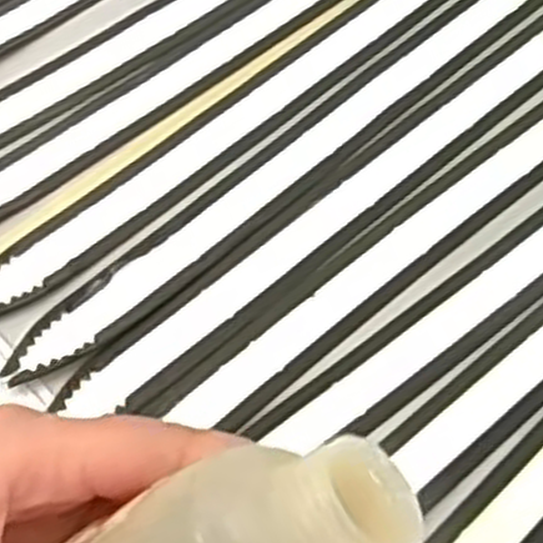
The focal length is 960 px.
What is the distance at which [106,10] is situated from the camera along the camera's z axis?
0.570 metres

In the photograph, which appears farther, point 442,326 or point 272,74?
point 272,74

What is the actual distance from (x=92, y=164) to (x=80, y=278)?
7.3 cm

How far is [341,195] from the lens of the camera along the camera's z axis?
0.513 meters

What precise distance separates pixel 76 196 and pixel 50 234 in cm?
2.8

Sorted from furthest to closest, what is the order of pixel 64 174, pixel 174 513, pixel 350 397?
pixel 64 174
pixel 350 397
pixel 174 513

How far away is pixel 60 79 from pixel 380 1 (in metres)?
0.195

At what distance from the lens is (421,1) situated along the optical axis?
0.584 meters

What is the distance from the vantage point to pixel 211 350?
299mm

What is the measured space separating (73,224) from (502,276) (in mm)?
219

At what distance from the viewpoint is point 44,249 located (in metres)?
0.481

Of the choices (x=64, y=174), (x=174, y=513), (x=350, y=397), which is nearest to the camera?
(x=174, y=513)

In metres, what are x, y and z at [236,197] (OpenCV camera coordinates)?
(-0.019, -0.039, 0.507)

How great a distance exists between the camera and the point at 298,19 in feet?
1.880

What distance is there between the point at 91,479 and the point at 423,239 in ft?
0.996

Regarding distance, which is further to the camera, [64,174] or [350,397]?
[64,174]

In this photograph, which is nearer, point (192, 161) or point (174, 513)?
point (174, 513)

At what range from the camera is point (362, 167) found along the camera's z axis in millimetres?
522

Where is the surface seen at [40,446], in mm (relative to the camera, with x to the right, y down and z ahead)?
(-55, 42, 227)

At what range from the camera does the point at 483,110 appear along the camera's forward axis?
54.6cm

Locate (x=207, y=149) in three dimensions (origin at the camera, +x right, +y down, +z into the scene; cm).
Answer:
(-3.5, -6.7, 52.3)

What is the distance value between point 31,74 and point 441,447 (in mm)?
303

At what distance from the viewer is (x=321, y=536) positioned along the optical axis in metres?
0.193
